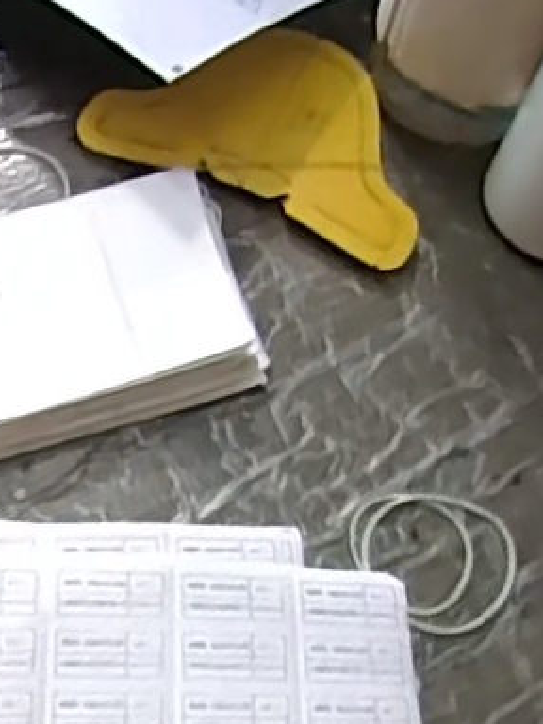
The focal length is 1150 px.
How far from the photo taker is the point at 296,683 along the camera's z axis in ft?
1.27

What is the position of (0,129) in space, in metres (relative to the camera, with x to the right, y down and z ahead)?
(-0.116, -0.100, 0.487)

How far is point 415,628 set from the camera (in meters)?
0.41

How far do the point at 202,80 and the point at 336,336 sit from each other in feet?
0.42

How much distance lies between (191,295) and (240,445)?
6.1 cm

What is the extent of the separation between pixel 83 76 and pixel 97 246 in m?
0.09

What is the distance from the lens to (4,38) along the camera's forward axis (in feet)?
1.63

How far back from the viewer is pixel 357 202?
18.89 inches

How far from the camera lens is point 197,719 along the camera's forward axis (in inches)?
14.74

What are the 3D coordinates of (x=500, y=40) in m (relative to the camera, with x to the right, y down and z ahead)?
(0.086, -0.122, 0.449)

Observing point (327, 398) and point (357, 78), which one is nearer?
point (327, 398)

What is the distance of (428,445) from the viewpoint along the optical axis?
0.45 m

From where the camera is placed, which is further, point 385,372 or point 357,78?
point 357,78

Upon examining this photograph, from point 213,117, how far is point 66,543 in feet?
0.65

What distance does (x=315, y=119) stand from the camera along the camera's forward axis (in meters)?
0.49

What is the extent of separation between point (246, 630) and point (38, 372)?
0.390 ft

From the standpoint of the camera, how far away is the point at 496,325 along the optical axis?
1.555ft

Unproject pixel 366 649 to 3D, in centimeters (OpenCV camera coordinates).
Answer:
(3.3, 10.0, 39.9)

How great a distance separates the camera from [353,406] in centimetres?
45.1

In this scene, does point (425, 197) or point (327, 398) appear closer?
point (327, 398)

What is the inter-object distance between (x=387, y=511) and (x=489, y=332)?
0.09m
